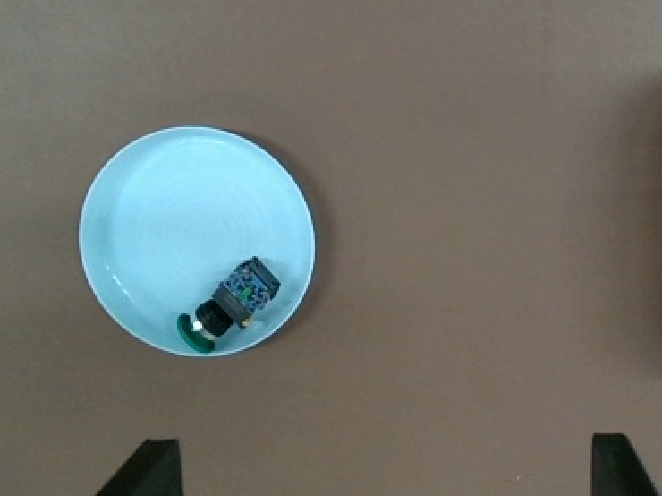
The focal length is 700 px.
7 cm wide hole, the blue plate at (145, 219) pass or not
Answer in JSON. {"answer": false}
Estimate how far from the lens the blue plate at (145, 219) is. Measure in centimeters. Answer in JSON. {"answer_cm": 55.6}
